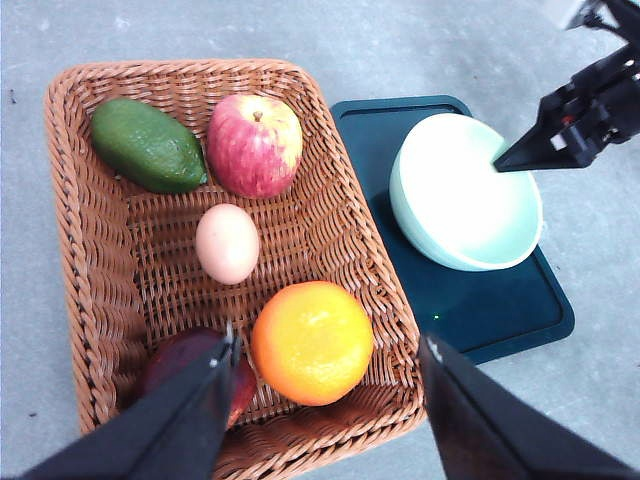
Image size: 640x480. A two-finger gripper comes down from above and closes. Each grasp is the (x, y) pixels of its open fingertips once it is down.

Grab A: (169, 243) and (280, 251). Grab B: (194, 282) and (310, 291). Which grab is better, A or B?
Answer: A

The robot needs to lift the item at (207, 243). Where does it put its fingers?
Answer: [[180, 253], [270, 253]]

